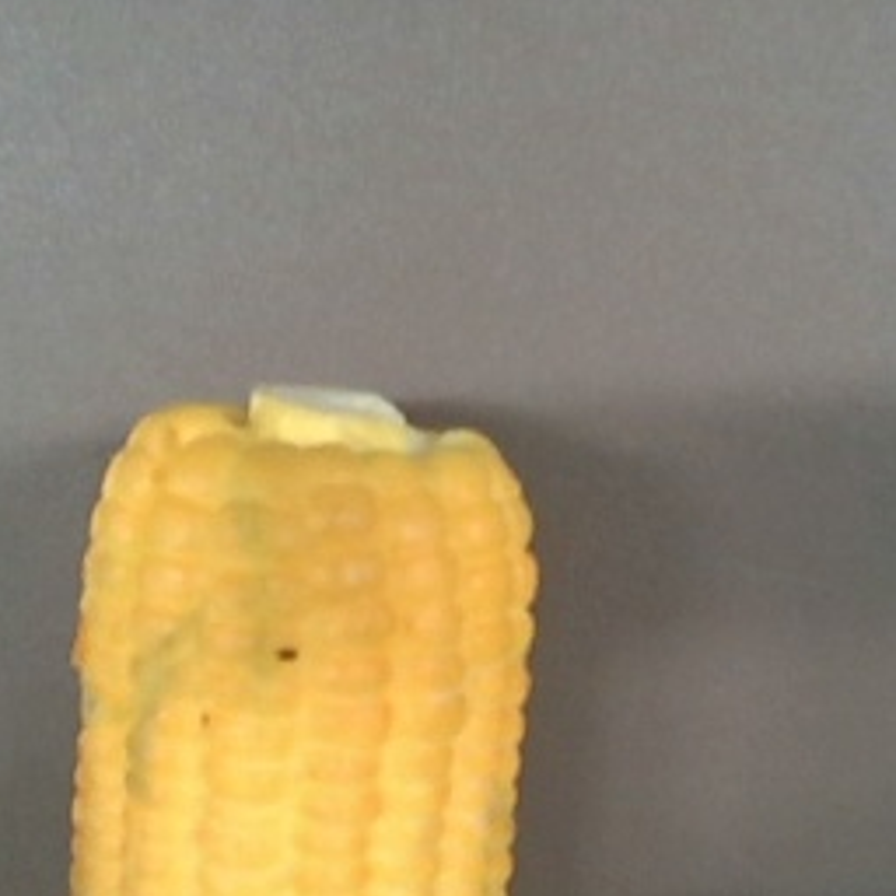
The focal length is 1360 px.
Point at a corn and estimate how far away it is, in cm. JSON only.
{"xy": [309, 575], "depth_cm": 12.9}
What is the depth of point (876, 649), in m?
0.17
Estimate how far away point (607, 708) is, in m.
0.17
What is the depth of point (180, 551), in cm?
13.1
